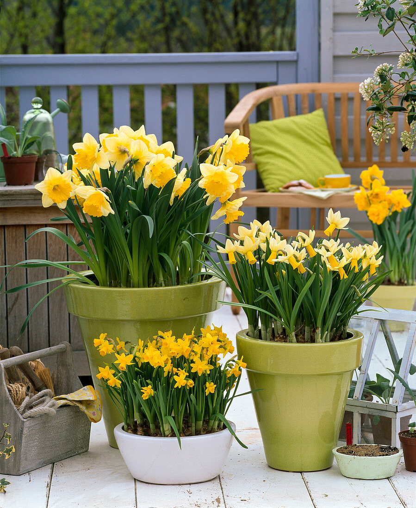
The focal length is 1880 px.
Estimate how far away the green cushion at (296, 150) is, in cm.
555.6
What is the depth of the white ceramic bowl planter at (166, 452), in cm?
349.9
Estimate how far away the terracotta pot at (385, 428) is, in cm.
362.8
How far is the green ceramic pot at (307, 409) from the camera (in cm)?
352.4
